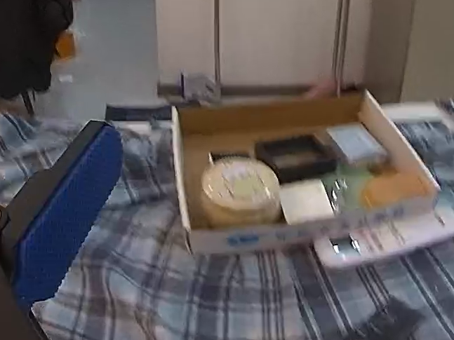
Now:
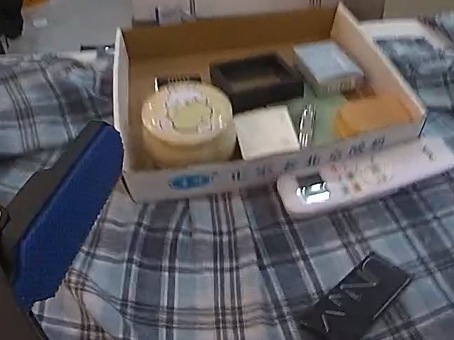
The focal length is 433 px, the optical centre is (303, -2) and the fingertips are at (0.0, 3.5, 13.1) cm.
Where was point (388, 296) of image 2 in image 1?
[405, 331]
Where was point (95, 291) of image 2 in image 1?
[163, 325]
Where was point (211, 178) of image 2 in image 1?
[260, 237]
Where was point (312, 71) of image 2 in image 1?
[343, 151]
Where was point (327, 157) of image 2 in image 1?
[355, 223]
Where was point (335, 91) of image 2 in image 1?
[362, 167]
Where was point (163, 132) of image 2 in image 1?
[222, 199]
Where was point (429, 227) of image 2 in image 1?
[438, 279]
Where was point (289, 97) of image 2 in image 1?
[323, 172]
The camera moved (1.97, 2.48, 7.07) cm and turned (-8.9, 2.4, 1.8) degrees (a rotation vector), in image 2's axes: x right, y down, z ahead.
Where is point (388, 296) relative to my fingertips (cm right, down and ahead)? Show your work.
Same point in image 1: (405, 331)
Lens distortion: too large to triangulate
Estimated depth ≈ 20.7 cm
Right of the camera ≈ 5.1 cm
Down from the camera ≈ 17.6 cm
Offset = (right, down, depth) − fingertips = (5.1, 17.6, 20.7) − (0.0, 3.5, 13.1) = (5.1, 14.1, 7.6) cm
Would the fingertips close on that exact spot? no
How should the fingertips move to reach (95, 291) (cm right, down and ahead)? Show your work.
Same point in image 1: (163, 325)
Lens distortion: too large to triangulate
Estimated depth ≈ 18.9 cm
Right of the camera ≈ -12.2 cm
Down from the camera ≈ 17.3 cm
Offset = (right, down, depth) − fingertips = (-12.2, 17.3, 18.9) − (0.0, 3.5, 13.1) = (-12.2, 13.8, 5.8) cm
Would the fingertips close on that exact spot? no
